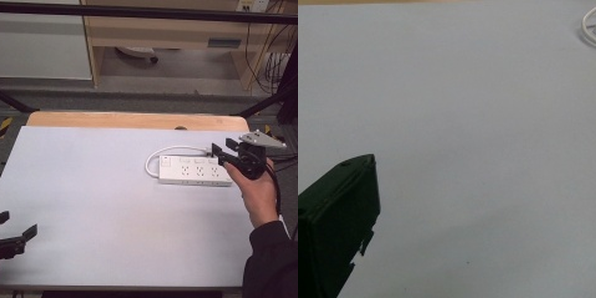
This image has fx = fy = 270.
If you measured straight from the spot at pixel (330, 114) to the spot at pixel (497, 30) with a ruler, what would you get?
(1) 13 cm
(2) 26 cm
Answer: 2
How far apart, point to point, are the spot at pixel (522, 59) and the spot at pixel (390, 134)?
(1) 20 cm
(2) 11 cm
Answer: 1
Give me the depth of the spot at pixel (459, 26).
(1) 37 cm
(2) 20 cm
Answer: 1
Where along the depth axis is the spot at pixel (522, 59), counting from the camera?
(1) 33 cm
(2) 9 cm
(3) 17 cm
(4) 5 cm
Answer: 1
